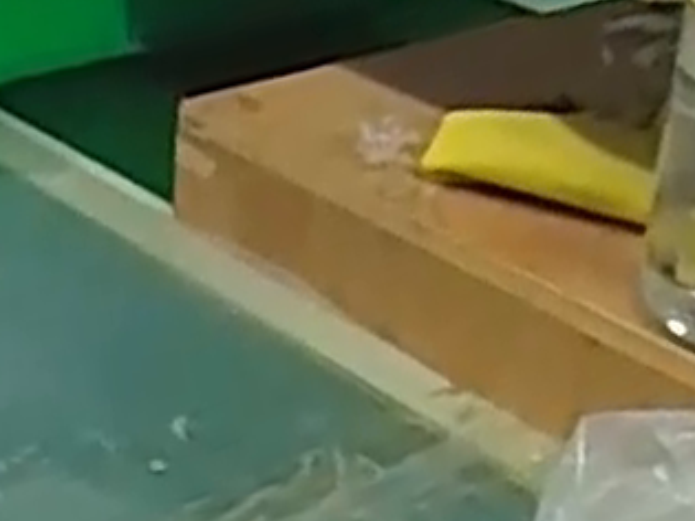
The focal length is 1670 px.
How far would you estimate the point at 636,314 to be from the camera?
627 mm

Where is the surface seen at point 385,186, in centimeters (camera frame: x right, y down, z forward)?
(1.6, -3.2, 71.1)

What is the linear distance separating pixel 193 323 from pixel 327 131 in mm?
107

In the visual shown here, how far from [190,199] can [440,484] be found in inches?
8.89

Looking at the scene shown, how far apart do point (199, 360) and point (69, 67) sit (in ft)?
1.036

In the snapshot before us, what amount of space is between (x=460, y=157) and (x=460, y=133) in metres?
0.014

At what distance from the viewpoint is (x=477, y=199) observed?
0.696 meters

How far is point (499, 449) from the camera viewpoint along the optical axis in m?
0.640

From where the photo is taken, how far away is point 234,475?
60.7 cm

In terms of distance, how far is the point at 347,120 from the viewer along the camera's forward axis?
2.450 ft

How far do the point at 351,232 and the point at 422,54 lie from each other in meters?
0.179

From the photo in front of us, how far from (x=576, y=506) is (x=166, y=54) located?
63.3 cm

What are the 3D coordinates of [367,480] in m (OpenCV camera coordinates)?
(0.007, 0.079, 0.610)

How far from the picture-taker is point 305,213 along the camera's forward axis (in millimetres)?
737

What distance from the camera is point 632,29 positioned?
0.907m

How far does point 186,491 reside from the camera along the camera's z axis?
60.1 centimetres

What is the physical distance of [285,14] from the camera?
1036mm

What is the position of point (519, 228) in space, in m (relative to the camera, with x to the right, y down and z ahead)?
(0.071, -0.013, 0.685)
